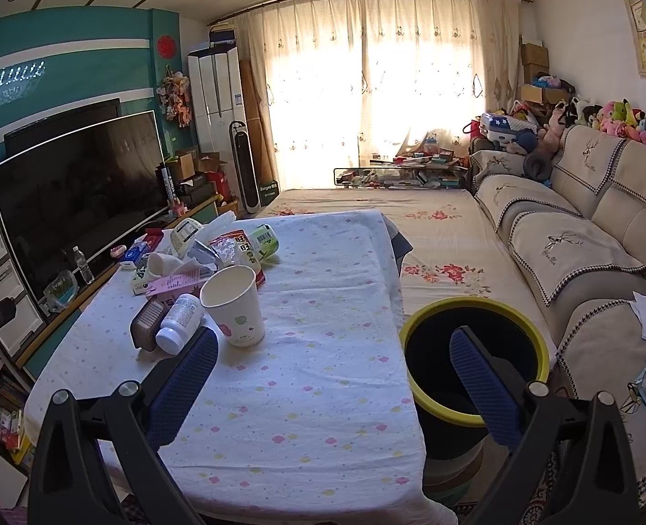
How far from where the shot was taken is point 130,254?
0.560 m

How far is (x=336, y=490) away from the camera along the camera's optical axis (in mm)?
182

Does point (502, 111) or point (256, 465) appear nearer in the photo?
point (256, 465)

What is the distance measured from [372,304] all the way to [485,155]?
2060 mm

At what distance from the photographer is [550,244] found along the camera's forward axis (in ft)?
2.917

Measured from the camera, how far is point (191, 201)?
2071 millimetres

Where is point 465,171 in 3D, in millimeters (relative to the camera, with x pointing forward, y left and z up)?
(2296, -1335, 845)

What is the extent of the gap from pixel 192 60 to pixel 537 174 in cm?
318.4

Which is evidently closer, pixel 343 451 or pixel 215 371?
pixel 343 451

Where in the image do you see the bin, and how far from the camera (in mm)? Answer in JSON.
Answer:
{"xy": [473, 313], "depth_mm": 422}

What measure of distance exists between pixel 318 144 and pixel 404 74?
3.894 ft

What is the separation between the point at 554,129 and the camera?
146.3cm

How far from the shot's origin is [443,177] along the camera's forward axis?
2347 mm

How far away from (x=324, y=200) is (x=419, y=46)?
184.5 cm

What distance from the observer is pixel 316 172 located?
9.761ft

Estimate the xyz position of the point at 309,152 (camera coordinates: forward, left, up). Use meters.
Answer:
(2.885, 0.157, 1.184)

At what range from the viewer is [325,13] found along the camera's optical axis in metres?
2.003

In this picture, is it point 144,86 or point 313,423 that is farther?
point 144,86
